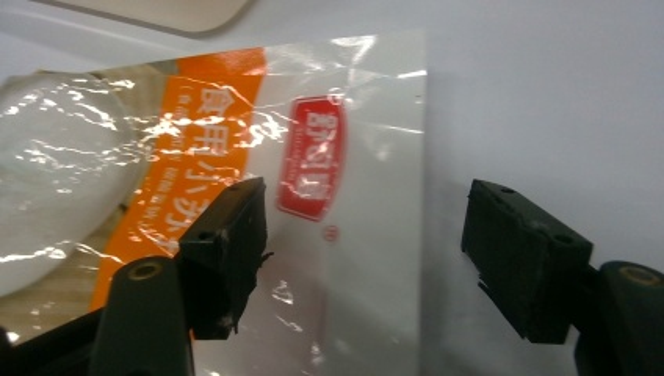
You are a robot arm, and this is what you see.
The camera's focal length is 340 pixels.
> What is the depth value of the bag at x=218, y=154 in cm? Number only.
11.9
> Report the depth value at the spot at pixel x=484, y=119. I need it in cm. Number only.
13.2
